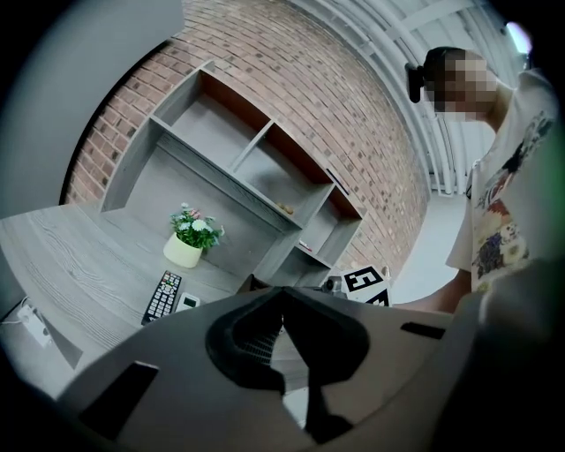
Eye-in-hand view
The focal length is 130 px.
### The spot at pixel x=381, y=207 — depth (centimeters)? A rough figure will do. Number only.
83

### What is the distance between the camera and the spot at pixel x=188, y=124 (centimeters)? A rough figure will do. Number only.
36

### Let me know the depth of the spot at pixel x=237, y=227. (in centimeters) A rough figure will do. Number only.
52

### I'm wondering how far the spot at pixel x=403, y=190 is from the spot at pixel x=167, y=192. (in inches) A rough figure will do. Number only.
63

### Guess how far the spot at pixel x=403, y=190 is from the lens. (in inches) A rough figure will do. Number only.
36

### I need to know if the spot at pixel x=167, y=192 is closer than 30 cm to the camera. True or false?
False

